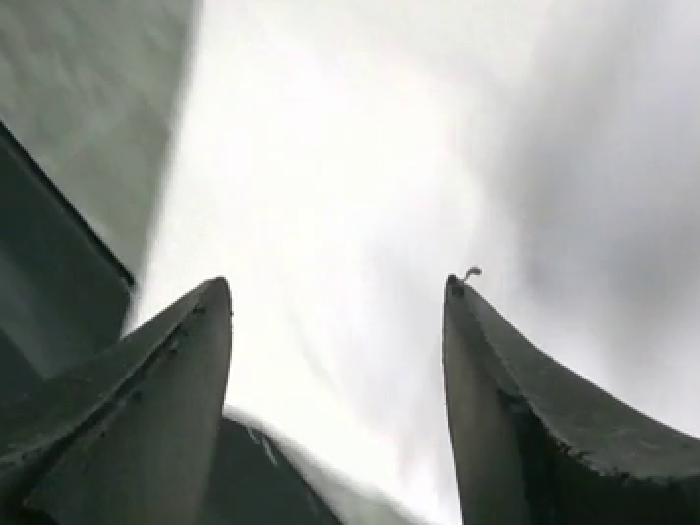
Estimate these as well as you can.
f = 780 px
The depth of pixel (140,193) is 28.5 cm.
Checking pixel (356,486) against pixel (415,2), the farther from the camera turns out to be pixel (356,486).
Pixel (24,168) has a depth from the camera of 29.4 cm.
